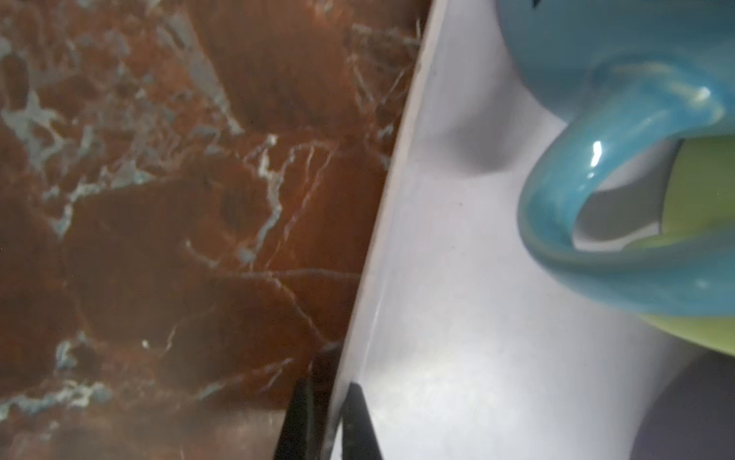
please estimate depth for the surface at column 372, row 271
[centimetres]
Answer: 9.8 centimetres
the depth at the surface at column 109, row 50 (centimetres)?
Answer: 7.6 centimetres
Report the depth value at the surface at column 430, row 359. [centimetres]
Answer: 10.5 centimetres
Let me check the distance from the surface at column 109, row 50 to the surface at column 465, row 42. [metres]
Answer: 0.093 metres
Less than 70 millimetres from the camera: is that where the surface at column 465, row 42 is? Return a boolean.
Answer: false
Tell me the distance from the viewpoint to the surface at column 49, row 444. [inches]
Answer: 3.5 inches
